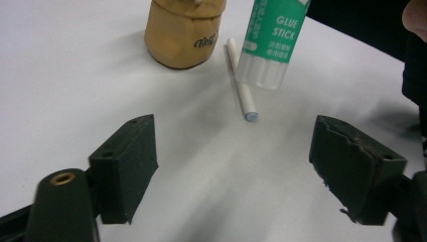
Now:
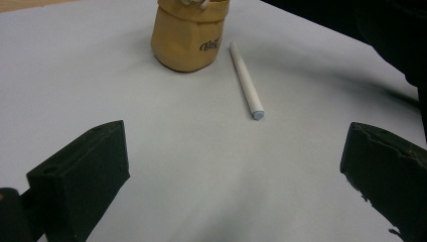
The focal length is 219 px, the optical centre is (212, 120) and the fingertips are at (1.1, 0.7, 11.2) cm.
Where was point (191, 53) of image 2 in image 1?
[185, 50]
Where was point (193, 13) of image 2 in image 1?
[188, 8]
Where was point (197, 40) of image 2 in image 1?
[192, 37]
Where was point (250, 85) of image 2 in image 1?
[244, 85]
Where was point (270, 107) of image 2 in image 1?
[263, 108]
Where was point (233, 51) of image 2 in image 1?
[230, 49]
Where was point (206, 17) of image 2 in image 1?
[201, 13]
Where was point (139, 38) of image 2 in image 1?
[131, 32]
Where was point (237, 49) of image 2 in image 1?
[234, 47]
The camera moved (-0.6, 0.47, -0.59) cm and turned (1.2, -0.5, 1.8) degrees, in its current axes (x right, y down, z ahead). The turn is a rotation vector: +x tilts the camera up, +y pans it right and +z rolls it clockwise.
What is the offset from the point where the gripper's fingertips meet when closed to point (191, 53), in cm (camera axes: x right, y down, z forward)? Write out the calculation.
In image 1: (185, 50)
Lens distortion: small
With the camera's turn undone = (185, 50) rotated by (-1.2, 0.5, -1.8) degrees = (185, 56)
Shift in x = 185 - 191 = -6 px, too small to triangulate
Estimated depth: about 23.5 cm
Right of the camera = (x - centre x) * depth / focal length = (191 - 212) * 23.5 / 219 = -2.3 cm
Down from the camera = (y - centre y) * depth / focal length = (53 - 120) * 23.5 / 219 = -7.2 cm
From the fingertips = (right, down, depth) - fingertips = (-2.3, -7.2, 23.5) - (1.1, 0.7, 11.2) = (-3.4, -7.9, 12.3) cm
Between the fingers? no
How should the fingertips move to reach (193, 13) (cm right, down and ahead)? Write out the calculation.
In image 1: (188, 8)
Lens distortion: small
With the camera's turn undone = (188, 8) rotated by (-1.2, 0.5, -1.8) degrees = (187, 15)
Shift in x = 187 - 193 = -6 px, too small to triangulate
Estimated depth: about 20.8 cm
Right of the camera = (x - centre x) * depth / focal length = (193 - 212) * 20.8 / 219 = -1.8 cm
Down from the camera = (y - centre y) * depth / focal length = (13 - 120) * 20.8 / 219 = -10.2 cm
From the fingertips = (right, down, depth) - fingertips = (-1.8, -10.2, 20.8) - (1.1, 0.7, 11.2) = (-2.9, -10.9, 9.6) cm
Between the fingers? no
